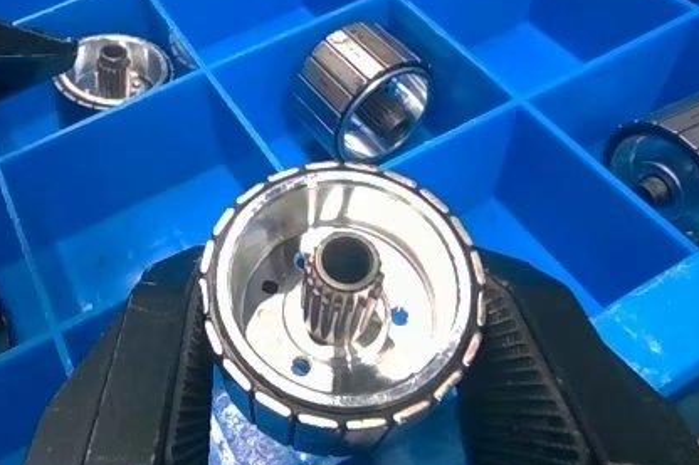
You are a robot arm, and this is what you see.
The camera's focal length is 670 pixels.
> Tell me the distance between the camera and the metal roller. Roughly is fine.
roughly 78 millimeters
> please estimate depth for the blue tray
Roughly is fine.
roughly 97 millimeters
> How wide should I open the fingers to get around the metal roller? Roughly is fine.
roughly 35 millimeters
